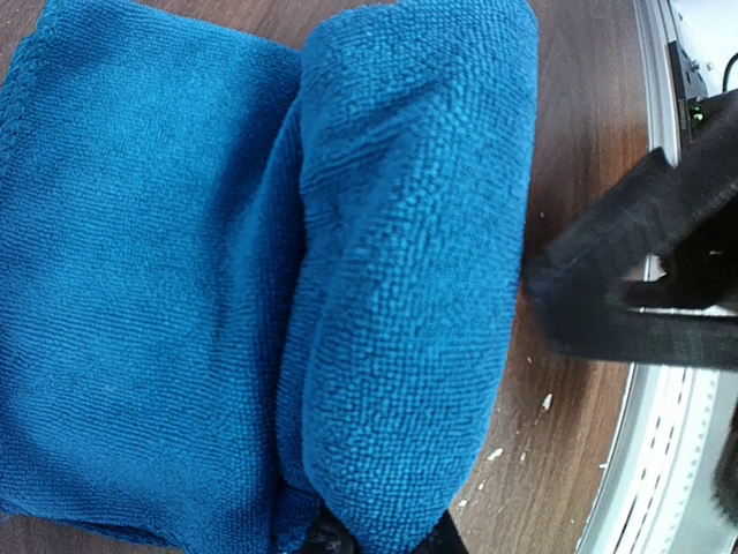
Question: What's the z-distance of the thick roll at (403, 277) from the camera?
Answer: Roughly 62 millimeters from the viewpoint.

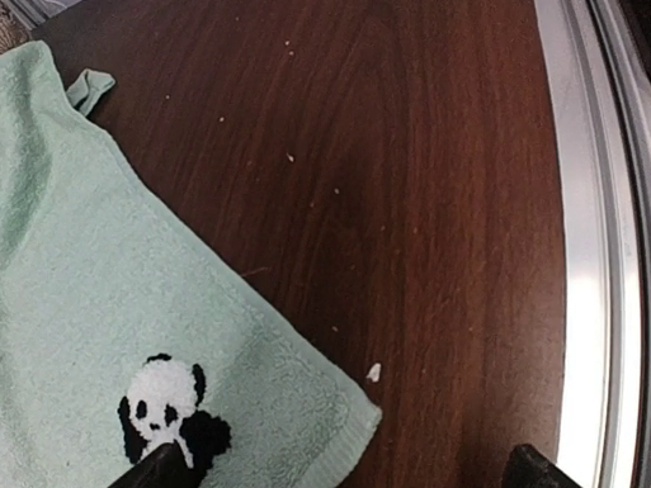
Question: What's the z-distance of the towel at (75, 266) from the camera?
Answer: Roughly 219 millimeters from the viewpoint.

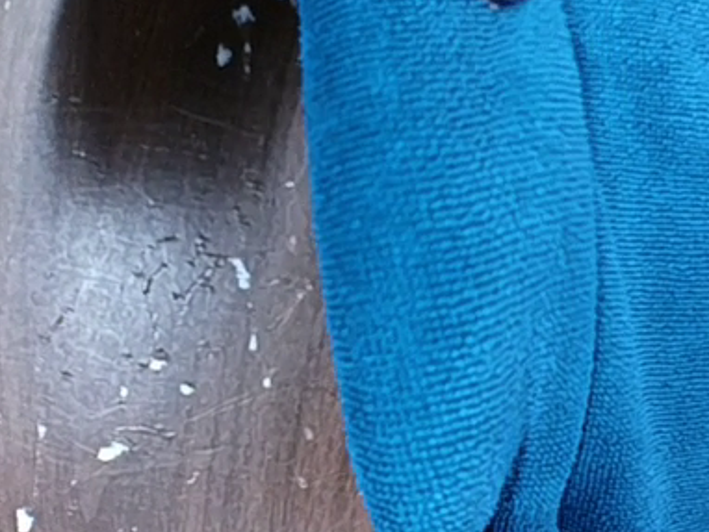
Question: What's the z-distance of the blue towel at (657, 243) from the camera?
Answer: Roughly 105 millimeters from the viewpoint.

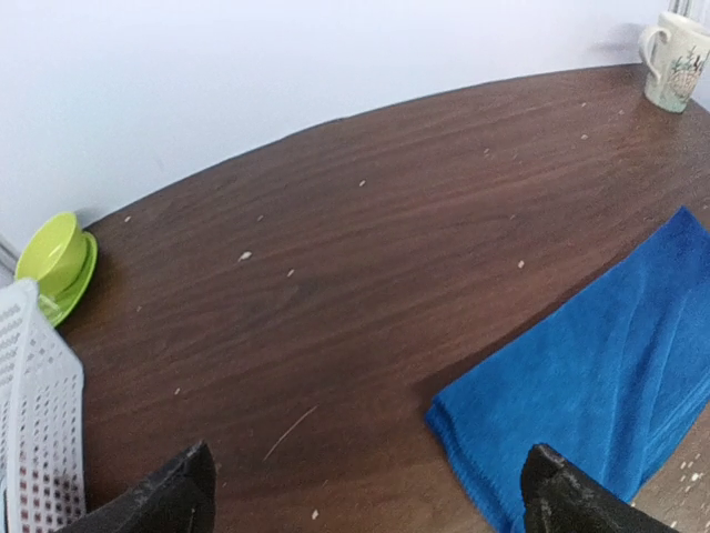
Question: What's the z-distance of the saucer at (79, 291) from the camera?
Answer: Roughly 342 millimeters from the viewpoint.

